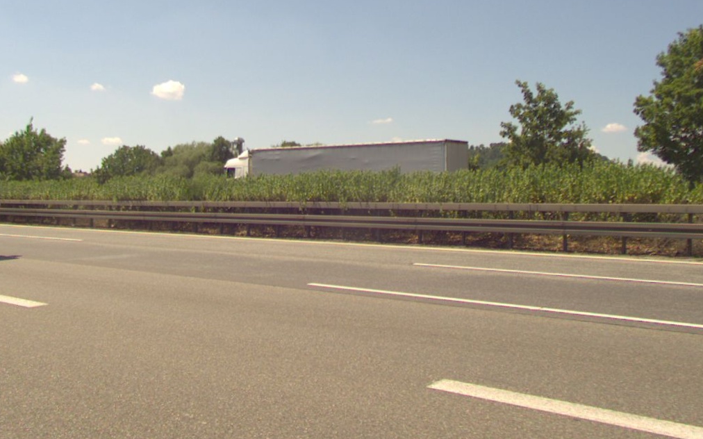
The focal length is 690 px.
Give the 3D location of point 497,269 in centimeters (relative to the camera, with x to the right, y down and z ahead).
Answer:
(287, 96, 1420)

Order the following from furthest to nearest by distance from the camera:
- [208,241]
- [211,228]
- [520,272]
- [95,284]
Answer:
[211,228] → [208,241] → [520,272] → [95,284]

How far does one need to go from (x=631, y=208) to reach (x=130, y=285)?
11.2 meters

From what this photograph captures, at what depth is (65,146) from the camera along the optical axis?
74.9 meters

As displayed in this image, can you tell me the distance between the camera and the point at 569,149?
40966mm

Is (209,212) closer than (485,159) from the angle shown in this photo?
Yes

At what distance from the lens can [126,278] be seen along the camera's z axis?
41.0 ft

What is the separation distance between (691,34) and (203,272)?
34389 mm

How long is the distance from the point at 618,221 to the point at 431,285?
7.78m

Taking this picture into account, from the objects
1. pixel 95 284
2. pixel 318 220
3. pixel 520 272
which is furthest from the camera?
pixel 318 220

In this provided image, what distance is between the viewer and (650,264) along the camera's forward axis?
50.0 ft

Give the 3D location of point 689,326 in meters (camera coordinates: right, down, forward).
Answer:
(3.77, 1.16, 8.27)

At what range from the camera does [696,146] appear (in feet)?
123

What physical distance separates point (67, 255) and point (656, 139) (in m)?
30.8

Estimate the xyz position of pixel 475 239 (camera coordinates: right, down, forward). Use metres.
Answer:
(3.26, 0.51, 18.97)

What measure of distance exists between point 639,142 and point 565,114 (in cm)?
520

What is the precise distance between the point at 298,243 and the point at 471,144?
15.6 m

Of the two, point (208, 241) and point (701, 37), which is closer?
point (208, 241)

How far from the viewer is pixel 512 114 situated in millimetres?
41538

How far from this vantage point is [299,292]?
1089 centimetres

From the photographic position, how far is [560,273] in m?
13.5

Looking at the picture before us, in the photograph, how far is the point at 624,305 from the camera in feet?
31.6

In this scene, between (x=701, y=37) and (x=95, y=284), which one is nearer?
(x=95, y=284)
